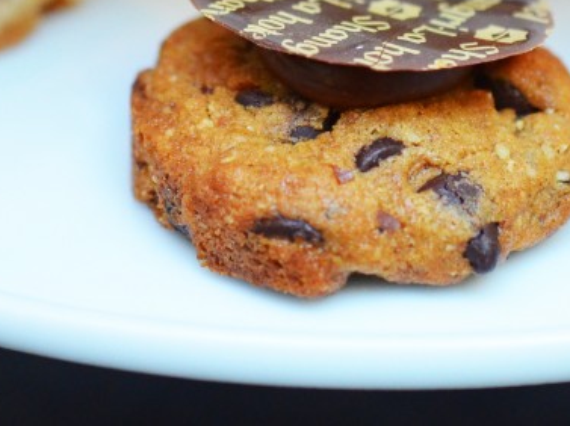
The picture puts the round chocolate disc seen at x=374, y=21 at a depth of 23.2 centimetres.
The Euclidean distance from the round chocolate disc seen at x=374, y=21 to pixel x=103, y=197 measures 3.3 centimetres.
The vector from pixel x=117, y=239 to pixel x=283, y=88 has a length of 2.3 centimetres.
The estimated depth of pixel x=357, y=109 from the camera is 22.5 centimetres.
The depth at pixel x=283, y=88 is 22.9 centimetres.
